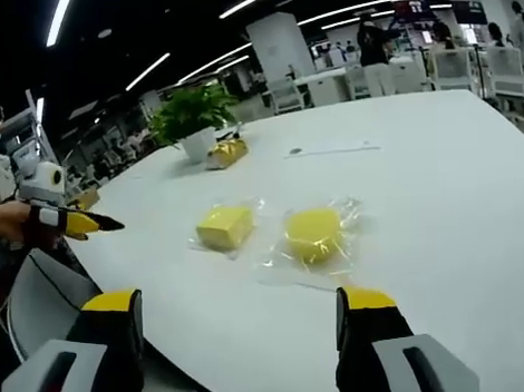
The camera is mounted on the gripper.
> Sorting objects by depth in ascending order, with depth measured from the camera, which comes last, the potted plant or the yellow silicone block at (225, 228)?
the potted plant
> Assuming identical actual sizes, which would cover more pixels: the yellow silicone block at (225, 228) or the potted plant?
the yellow silicone block
